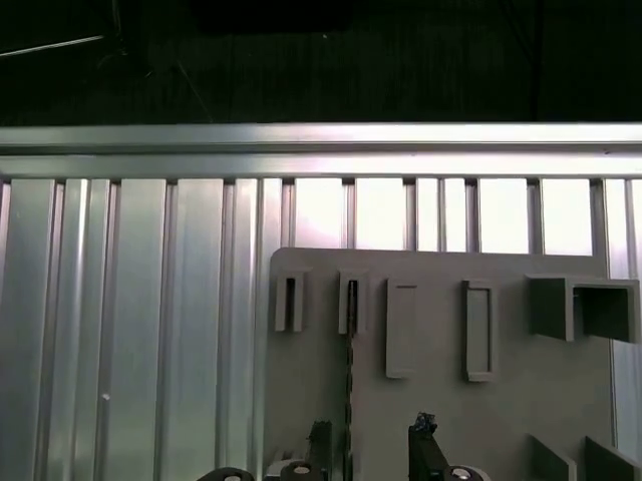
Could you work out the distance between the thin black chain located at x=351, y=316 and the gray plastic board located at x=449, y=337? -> ~6.6 cm
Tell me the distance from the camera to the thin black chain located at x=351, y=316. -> ~22.6 cm
